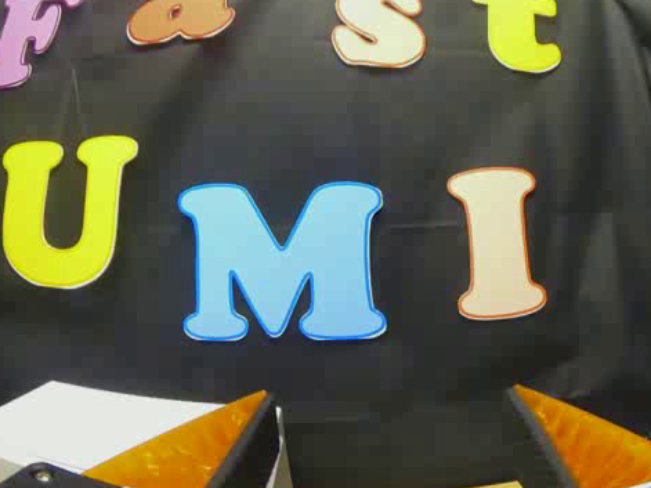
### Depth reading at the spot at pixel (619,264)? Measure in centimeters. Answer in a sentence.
The camera sees the spot at pixel (619,264) at a depth of 70.5 cm.

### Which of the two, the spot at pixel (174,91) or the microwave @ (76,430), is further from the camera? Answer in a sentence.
Of the spot at pixel (174,91) and the microwave @ (76,430), the camera is farther from the spot at pixel (174,91).

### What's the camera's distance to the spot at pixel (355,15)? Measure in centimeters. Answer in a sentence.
From the lens, the spot at pixel (355,15) is about 75.3 cm away.

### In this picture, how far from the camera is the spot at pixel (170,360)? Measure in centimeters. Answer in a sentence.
The camera depth at the spot at pixel (170,360) is 72.9 cm.

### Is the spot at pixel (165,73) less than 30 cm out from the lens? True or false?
False.

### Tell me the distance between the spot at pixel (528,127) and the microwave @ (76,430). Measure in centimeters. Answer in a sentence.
From the spot at pixel (528,127) to the microwave @ (76,430) it is 94.1 cm.

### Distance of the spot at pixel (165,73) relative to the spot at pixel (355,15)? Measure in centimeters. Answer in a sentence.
Taking depth into account, the spot at pixel (355,15) and the spot at pixel (165,73) are 38.7 cm apart.

